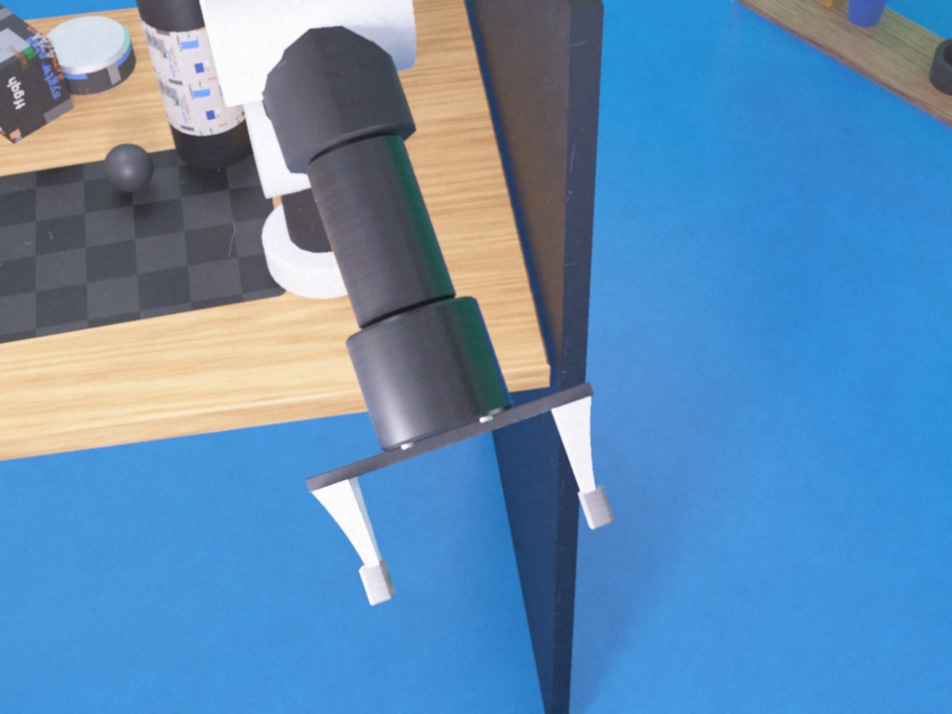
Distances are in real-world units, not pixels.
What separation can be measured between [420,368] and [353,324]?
1.818ft

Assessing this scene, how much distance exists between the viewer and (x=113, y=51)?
128.0 centimetres

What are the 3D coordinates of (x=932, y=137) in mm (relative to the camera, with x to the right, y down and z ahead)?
(755, -363, 2254)

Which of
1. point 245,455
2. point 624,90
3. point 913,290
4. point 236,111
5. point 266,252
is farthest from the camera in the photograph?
point 624,90

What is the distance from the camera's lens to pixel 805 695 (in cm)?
163.9

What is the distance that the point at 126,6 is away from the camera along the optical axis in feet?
8.371

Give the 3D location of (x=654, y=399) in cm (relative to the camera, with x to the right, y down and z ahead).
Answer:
(25.2, 6.0, 192.9)

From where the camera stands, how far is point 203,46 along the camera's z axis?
112.2cm

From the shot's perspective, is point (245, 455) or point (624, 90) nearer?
point (245, 455)

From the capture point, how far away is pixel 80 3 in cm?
256.2

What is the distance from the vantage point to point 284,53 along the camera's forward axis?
0.564 metres

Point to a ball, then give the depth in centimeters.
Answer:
(128, 168), 117.5 centimeters

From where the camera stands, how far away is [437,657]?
168.6 centimetres

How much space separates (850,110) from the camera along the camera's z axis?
2.303 metres

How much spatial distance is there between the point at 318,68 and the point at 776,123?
1839 millimetres

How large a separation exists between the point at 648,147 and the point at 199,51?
1.251 metres

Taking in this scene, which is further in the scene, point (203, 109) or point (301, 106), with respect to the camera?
point (203, 109)

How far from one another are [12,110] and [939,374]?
131.5 cm
